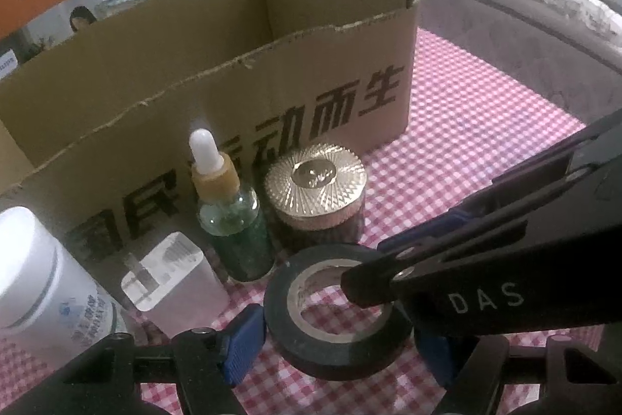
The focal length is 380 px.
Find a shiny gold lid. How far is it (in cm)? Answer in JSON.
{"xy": [314, 186], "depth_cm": 19.9}
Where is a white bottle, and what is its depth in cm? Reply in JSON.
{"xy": [22, 284], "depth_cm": 10.3}
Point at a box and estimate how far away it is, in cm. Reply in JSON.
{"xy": [278, 58], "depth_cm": 17.3}
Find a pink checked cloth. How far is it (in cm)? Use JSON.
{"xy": [475, 122], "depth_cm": 29.6}
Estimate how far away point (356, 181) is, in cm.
20.2
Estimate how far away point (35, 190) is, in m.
0.13
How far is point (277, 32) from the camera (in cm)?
36.2
